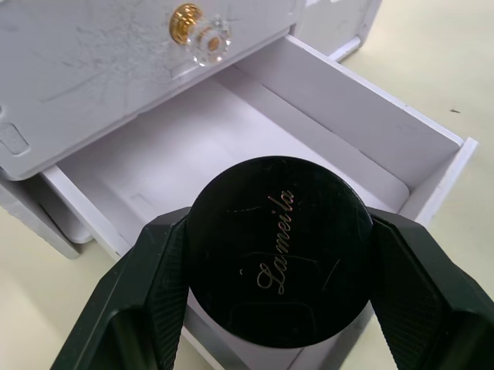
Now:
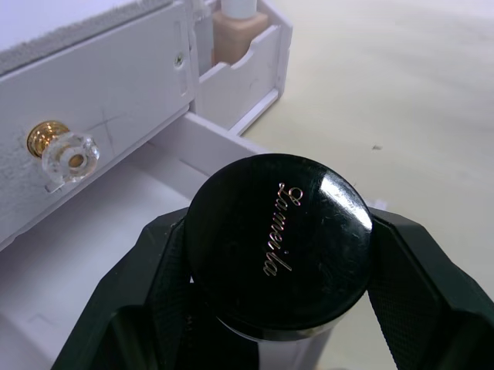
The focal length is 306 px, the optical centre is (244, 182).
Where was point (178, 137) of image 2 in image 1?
[272, 60]
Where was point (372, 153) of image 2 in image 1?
[451, 115]
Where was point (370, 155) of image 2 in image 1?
[447, 115]
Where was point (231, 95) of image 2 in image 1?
[323, 30]
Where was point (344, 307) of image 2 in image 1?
on the gripper
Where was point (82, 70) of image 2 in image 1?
out of view
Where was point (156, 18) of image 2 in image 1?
out of view
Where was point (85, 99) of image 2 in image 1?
out of view
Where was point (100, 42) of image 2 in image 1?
out of view
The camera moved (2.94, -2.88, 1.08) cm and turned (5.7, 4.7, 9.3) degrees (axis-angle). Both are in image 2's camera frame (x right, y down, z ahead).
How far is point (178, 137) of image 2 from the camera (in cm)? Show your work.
In image 1: (272, 60)
Lens distortion: small
With the camera's turn undone = (272, 60) rotated by (-5.7, -4.7, -9.3) degrees = (229, 93)
Parallax in x = 229 - 178 = 51 px
Pixels from centre = 229 - 244 = -15 px
Depth = (focal length * move right - pixels from centre * move ahead) / parallax = (306 * 2.94 - (-15) * 1.08) / 51 = (899.64 - (-16.2)) / 51 = 915.84 / 51 = 18.0 cm
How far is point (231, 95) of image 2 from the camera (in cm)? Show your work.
In image 1: (323, 30)
Lens distortion: small
With the camera's turn undone = (323, 30) rotated by (-5.7, -4.7, -9.3) degrees = (272, 60)
Parallax in x = 272 - 231 = 41 px
Pixels from centre = 272 - 244 = 28 px
Depth = (focal length * move right - pixels from centre * move ahead) / parallax = (306 * 2.94 - 28 * 1.08) / 41 = (899.64 - 30.24) / 41 = 869.4 / 41 = 21.2 cm
